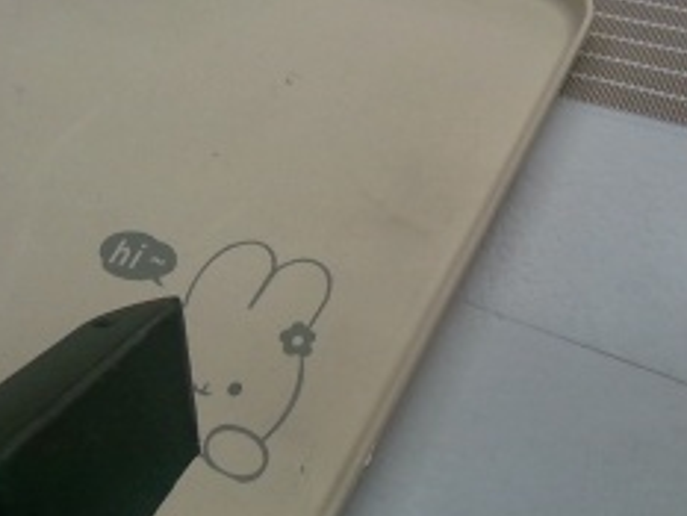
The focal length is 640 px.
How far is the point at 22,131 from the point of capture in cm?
29.5

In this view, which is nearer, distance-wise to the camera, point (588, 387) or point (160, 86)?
point (588, 387)

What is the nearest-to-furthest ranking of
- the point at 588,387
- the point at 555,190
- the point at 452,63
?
the point at 588,387
the point at 555,190
the point at 452,63

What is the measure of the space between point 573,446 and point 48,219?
20.7cm

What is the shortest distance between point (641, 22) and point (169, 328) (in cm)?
24.3

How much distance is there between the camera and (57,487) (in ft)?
0.215

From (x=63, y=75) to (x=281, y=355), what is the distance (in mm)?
185

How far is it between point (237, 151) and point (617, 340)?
0.158 m

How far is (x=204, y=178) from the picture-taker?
0.255 meters

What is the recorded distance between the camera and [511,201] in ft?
0.713

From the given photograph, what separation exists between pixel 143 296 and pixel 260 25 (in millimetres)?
138

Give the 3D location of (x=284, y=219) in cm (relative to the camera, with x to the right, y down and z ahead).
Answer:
(-2.0, -1.3, 23.5)

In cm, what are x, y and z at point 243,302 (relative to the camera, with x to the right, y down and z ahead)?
(-3.2, 1.5, 22.0)

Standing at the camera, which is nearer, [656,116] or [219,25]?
[656,116]

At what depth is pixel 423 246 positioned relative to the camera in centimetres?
21.4

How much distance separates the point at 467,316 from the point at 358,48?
0.444 feet

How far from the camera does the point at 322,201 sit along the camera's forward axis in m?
0.235

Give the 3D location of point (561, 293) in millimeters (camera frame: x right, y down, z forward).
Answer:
(69, 11, 194)

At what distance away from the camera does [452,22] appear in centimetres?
27.0

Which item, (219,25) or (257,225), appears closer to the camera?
(257,225)

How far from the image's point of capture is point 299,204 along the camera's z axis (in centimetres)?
23.7

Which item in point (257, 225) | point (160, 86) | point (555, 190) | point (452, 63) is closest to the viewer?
point (555, 190)

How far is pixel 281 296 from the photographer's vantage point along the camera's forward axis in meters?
0.217
